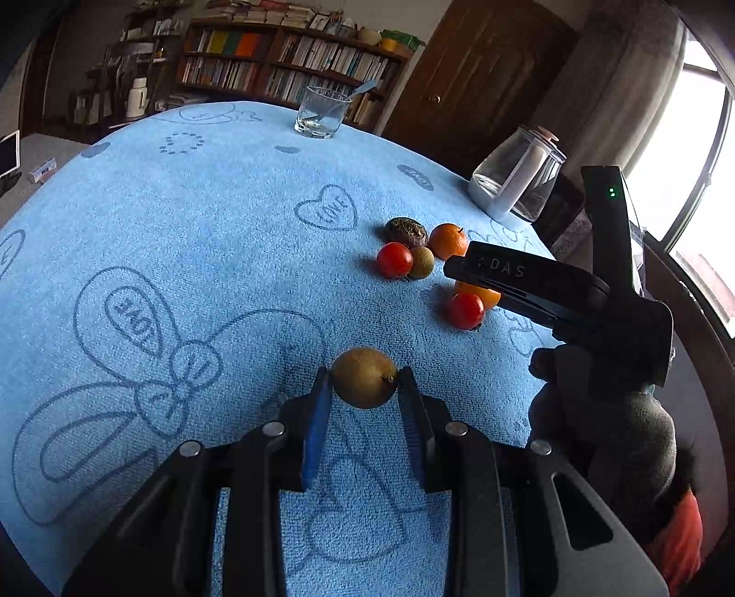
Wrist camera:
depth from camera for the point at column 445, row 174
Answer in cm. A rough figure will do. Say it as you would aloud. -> Fifty-one centimetres
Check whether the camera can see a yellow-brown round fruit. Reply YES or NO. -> YES
